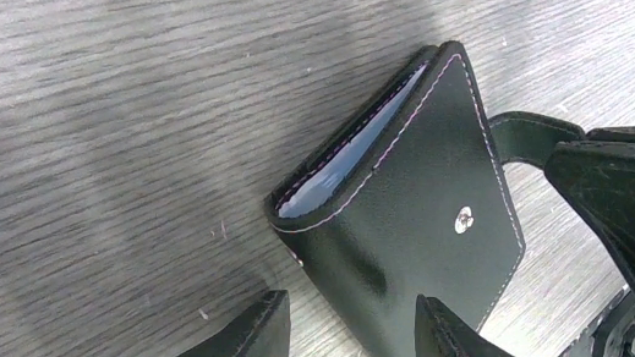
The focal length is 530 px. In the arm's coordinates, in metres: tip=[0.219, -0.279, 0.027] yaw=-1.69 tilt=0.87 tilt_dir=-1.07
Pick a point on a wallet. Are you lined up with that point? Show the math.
Wallet: at (392, 215)
Spot straight below the gripper: (346, 303)
Gap right in the picture ≈ 0.013 m
Gap up in the picture ≈ 0.024 m
Picture right, in the arm's axes = (cos(yaw), sin(yaw)) = (cos(-1.69), sin(-1.69)) = (-0.119, -0.993)
Picture up, in the arm's axes = (-sin(yaw), cos(yaw)) = (0.993, -0.119)
Move = gap right × picture right + gap up × picture up = 0.013 × (-0.119, -0.993) + 0.024 × (0.993, -0.119) = (0.022, -0.016) m
Goal = tip + move = (0.219, -0.279) + (0.022, -0.016) = (0.241, -0.295) m
Distance to move = √(0.022² + (-0.016)²) = 0.027 m
Lined up (within 0.02 m)? 0.027 ≥ 0.02, so no
